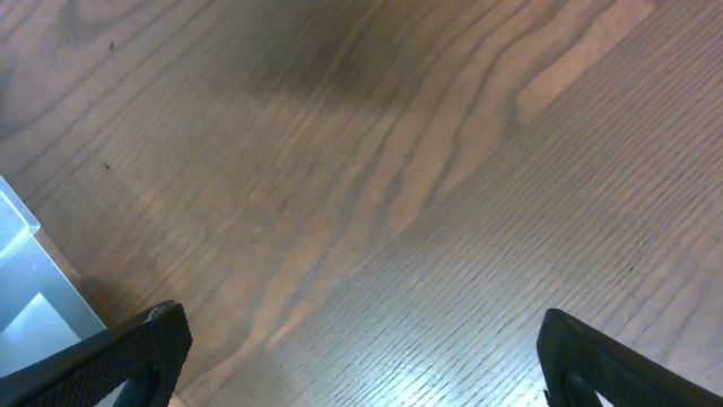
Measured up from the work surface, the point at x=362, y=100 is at 0 centimeters.
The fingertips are 15 centimeters off the work surface.
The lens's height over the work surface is 24 centimeters.
